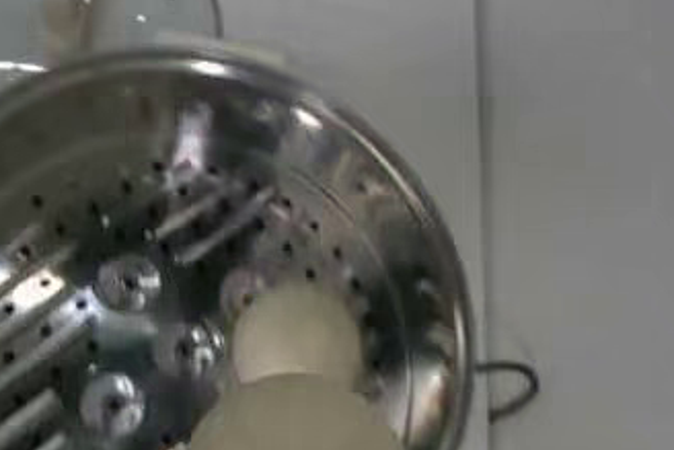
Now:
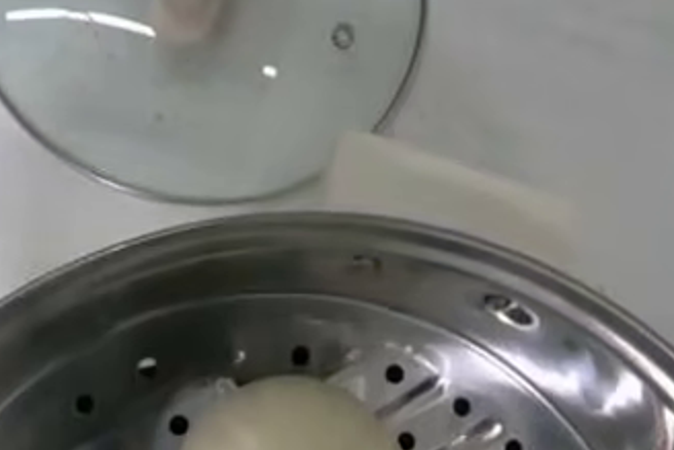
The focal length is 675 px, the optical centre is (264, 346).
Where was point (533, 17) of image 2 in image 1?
[292, 18]
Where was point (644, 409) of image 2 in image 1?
[333, 138]
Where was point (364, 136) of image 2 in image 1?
hidden
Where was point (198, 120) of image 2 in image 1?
hidden
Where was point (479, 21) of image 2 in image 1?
[258, 24]
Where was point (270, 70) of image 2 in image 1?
hidden
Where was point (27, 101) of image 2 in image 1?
out of view
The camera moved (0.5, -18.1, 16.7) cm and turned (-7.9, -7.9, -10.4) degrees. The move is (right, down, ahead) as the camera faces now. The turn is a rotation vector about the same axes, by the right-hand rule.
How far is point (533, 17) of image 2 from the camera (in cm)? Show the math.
In image 1: (292, 18)
Lens distortion: small
With the camera's turn undone = (292, 18) rotated by (7.9, 7.9, 10.4) degrees = (467, -94)
Parallax in y = -94 - 17 = -111 px
Pixels from centre = -94 - 346 = -440 px
Depth = (focal length * move down - pixels from centre * move ahead) / parallax = (675 * (-18.1) - (-440) * 16.7) / (-111) = (-12217.5 - (-7348)) / (-111) = -4869.5 / (-111) = 43.9 cm
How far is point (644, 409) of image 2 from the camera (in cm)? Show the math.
In image 1: (333, 138)
Lens distortion: small
With the camera's turn undone = (333, 138) rotated by (7.9, 7.9, 10.4) degrees = (484, 50)
Parallax in y = 50 - 409 = -359 px
Pixels from centre = 50 - 346 = -296 px
Depth = (focal length * move down - pixels from centre * move ahead) / parallax = (675 * (-18.1) - (-296) * 16.7) / (-359) = (-12217.5 - (-4943.2)) / (-359) = -7274.3 / (-359) = 20.3 cm
